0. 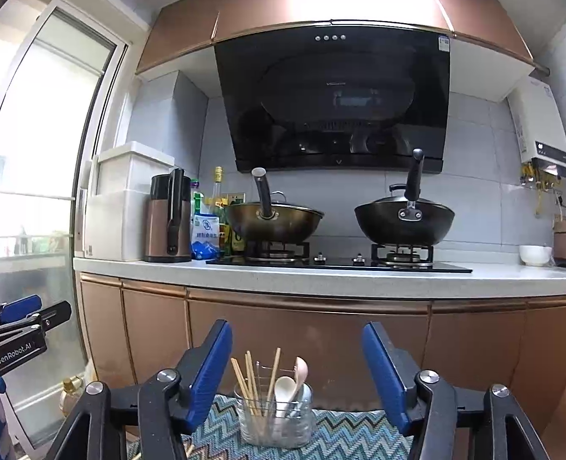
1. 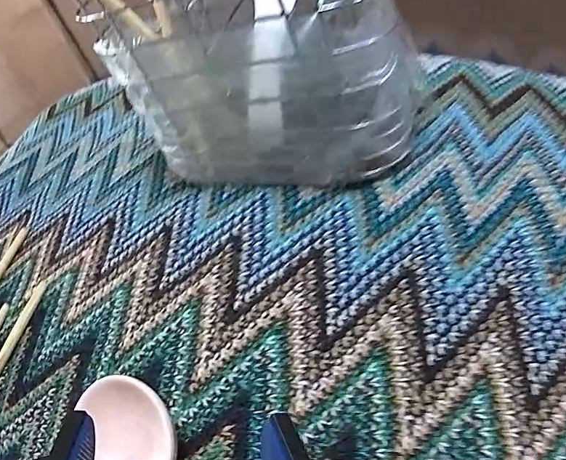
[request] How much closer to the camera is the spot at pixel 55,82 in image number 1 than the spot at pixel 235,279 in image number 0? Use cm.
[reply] 10.8 centimetres.
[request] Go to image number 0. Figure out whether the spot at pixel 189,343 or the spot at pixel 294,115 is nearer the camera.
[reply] The spot at pixel 189,343.
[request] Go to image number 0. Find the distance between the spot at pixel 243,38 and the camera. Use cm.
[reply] Around 77.7 centimetres.
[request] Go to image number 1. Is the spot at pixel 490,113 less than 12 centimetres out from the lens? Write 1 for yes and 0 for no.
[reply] 0
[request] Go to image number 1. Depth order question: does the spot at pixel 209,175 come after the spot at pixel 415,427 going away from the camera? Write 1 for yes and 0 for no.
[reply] 1
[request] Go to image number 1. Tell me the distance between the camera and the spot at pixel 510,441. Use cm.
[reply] Around 12.5 centimetres.
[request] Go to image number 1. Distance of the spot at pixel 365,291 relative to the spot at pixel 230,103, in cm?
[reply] Around 10.0 centimetres.
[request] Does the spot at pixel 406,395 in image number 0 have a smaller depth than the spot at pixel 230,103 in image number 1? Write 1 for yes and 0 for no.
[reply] 1
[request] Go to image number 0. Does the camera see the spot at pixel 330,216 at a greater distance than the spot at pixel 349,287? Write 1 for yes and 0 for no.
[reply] 1
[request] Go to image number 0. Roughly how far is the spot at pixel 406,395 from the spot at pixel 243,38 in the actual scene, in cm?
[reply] Around 107.2 centimetres.
